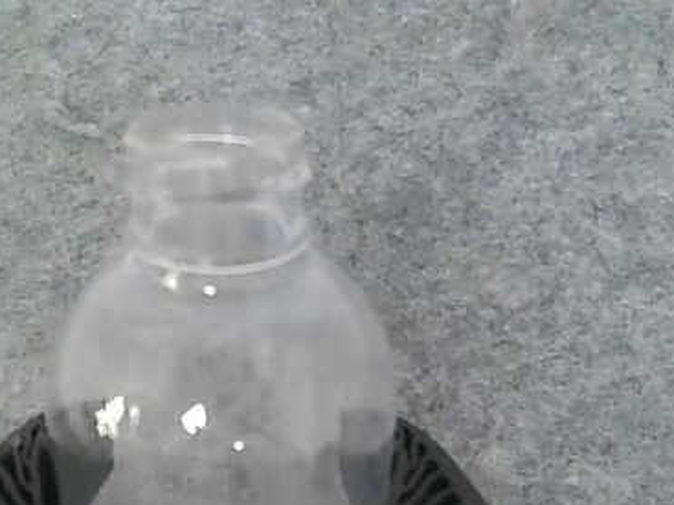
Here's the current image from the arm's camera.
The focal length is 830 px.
[request] what depth is the spot at (520, 197) at
In m, please. Roughly is fine.
[reply] 0.27 m
[request] How far away does the spot at (645, 13) sit from the point where this was shot? In m, please. Roughly is fine.
[reply] 0.31 m
[request] Range to the spot at (660, 360)? In m, please. Roughly is fine.
[reply] 0.24 m
[request] What's the camera-distance offset of the spot at (303, 43) beyond the spot at (595, 305)? In m, please. Roughly is fine.
[reply] 0.06 m
[request] Of the spot at (415, 415) and the spot at (511, 21), is the latter farther from the camera? Reply YES or NO.
[reply] YES
[request] What distance separates the spot at (520, 197) from the spot at (660, 360)? In m, please. Roughly is fine.
[reply] 0.07 m
